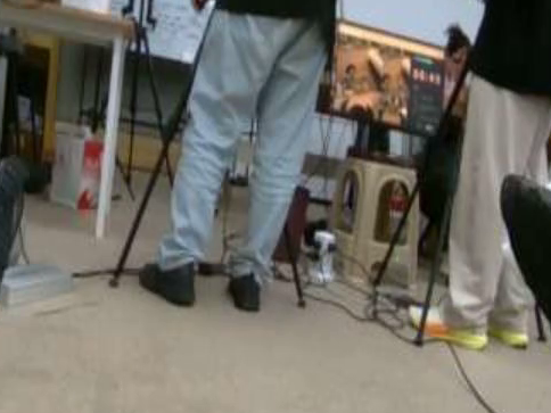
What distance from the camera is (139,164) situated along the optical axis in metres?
4.242

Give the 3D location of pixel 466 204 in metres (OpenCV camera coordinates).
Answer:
(0.660, -0.006, 2.001)

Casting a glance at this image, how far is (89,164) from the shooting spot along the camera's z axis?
8.719 ft

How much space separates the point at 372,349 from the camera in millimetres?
1781

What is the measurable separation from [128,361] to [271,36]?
2.697 ft

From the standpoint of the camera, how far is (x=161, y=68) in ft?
13.932

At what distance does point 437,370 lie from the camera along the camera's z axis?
1736mm

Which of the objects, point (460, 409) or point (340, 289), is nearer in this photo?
point (460, 409)

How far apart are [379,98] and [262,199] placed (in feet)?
3.350

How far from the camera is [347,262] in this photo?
8.243 ft

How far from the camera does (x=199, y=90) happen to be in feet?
5.769

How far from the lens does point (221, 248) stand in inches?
97.23

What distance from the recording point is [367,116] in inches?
99.55

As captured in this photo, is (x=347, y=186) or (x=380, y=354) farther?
(x=347, y=186)

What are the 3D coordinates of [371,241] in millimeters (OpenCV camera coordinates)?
(417, 116, 2483)

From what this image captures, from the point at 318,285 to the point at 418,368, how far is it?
657mm

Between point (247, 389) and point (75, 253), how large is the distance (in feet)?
3.247

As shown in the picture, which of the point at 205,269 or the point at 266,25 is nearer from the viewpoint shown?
the point at 266,25

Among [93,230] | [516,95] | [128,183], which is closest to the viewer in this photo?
[516,95]

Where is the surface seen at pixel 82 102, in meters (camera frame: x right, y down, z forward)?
(-1.434, -0.578, 4.031)

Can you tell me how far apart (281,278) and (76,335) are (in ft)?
3.405

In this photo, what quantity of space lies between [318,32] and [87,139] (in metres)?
1.402

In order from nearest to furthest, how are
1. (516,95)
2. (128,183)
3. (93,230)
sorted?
1. (516,95)
2. (93,230)
3. (128,183)
